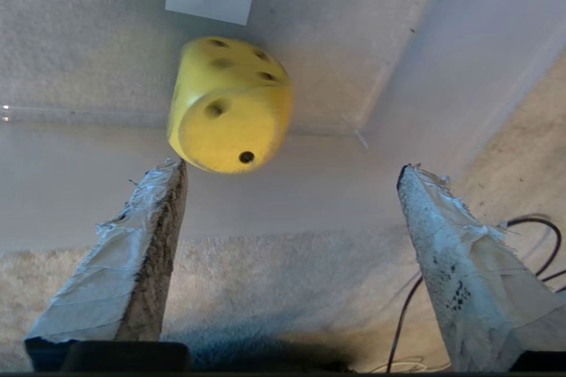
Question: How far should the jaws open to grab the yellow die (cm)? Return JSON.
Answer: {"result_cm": 5.3}

